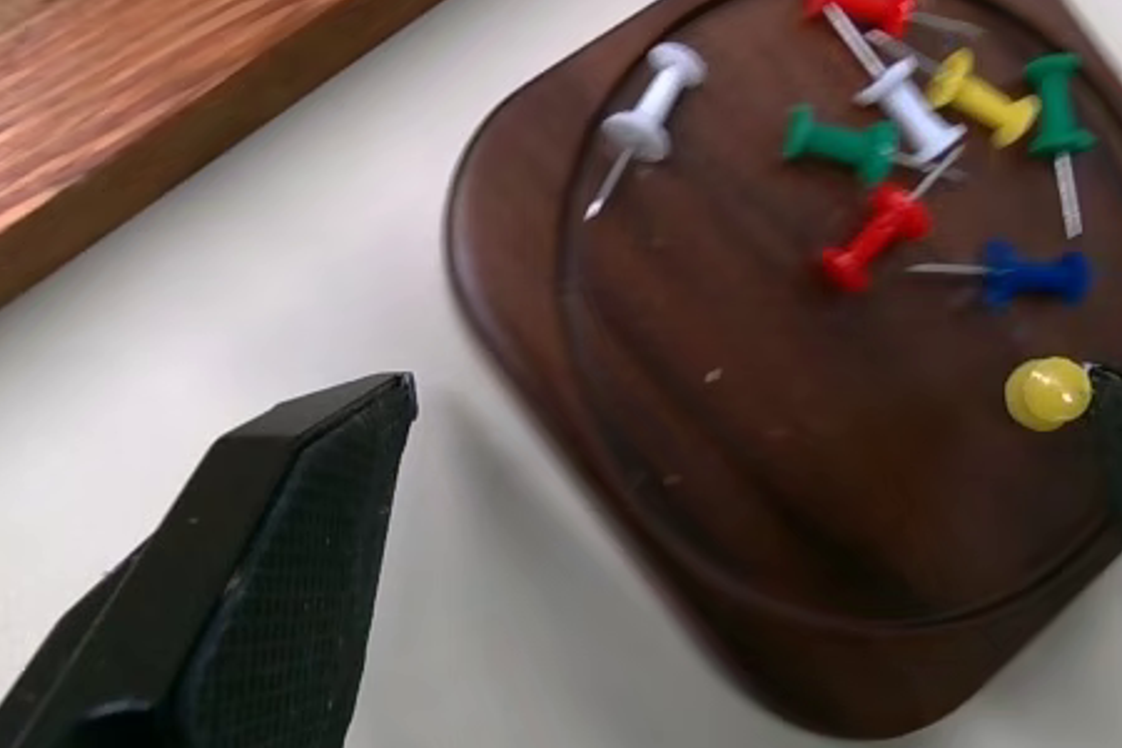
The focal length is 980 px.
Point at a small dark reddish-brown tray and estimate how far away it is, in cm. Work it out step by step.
Pixel: (612, 437)
Edges: (650, 5), (1077, 589)
Apparent size = √((1077 − 650)² + (589 − 5)²) = 723 px
True size ≈ 8.9 cm
Depth = focal length × true size / apparent size = 980 × 8.9 / 723 = 12.1 cm
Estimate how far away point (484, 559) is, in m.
0.114
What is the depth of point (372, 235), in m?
0.120
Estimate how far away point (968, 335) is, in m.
0.124
